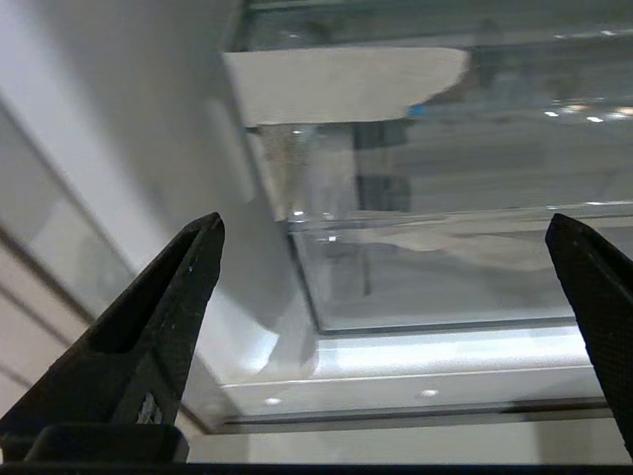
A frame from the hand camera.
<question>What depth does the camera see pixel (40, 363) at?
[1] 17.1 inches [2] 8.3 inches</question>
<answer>[2] 8.3 inches</answer>
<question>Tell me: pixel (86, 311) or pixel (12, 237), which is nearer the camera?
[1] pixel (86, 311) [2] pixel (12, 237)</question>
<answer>[2] pixel (12, 237)</answer>
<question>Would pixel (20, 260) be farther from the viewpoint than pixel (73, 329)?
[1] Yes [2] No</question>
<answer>[2] No</answer>
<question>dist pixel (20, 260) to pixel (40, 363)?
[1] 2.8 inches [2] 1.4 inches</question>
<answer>[1] 2.8 inches</answer>
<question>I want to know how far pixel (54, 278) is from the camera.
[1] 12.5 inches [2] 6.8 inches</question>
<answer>[2] 6.8 inches</answer>
